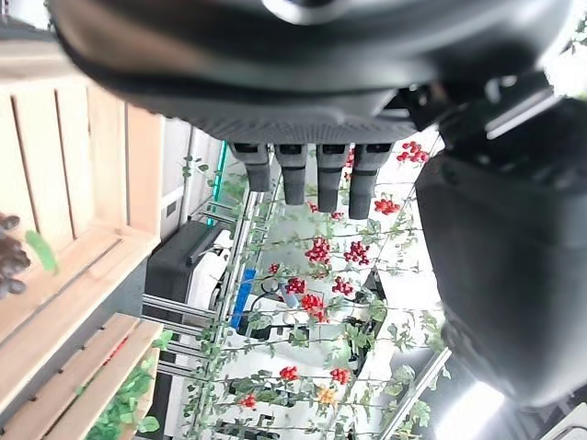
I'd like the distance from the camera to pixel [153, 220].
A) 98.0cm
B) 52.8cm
B)

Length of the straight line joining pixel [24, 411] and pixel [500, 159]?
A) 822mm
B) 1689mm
A)

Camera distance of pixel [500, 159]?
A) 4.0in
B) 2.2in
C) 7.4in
B)

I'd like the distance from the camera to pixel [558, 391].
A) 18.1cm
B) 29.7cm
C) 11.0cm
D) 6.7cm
D)

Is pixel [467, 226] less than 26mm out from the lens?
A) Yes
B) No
B)

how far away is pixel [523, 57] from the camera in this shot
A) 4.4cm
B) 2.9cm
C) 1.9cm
A)

